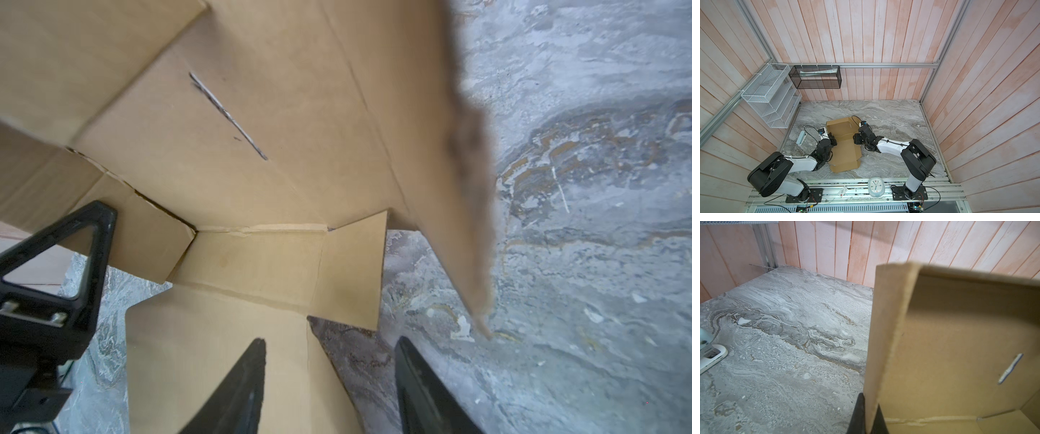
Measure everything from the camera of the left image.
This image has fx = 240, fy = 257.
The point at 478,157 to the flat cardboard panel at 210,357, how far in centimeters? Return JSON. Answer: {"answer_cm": 22.5}
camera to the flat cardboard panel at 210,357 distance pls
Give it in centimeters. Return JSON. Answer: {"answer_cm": 16.8}
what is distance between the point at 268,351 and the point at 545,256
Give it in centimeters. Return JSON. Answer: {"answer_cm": 16.7}
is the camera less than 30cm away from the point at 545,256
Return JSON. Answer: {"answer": true}
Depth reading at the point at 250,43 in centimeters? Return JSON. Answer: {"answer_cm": 6.3}
